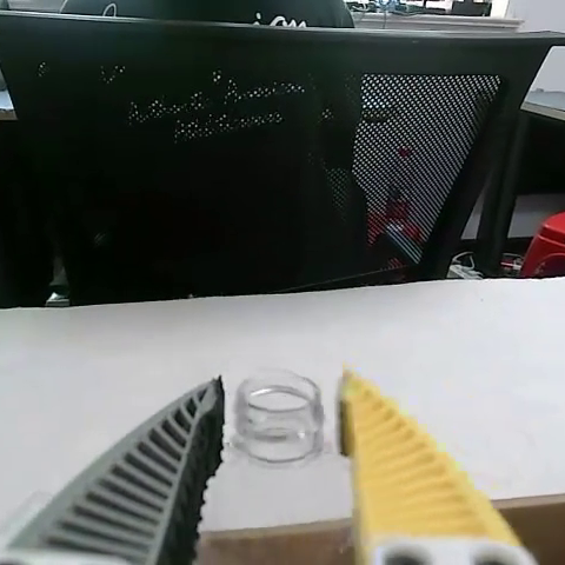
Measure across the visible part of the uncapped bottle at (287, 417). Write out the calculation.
Physical size ≈ 5.1 cm
Opposite edges: (234, 417), (323, 417)
Size in the image = 323 − 234 = 89 px
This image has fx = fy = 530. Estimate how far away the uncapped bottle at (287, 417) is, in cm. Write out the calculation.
Depth = focal length × physical size / size in the image = 530 × 5.1 / 89 = 30.4 cm
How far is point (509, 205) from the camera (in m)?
1.975
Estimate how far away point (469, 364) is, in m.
0.366
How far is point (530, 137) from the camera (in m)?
1.890
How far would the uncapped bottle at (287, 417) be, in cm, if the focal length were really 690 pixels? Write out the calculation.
Depth = focal length × physical size / size in the image = 690 × 5.1 / 89 = 39.5 cm
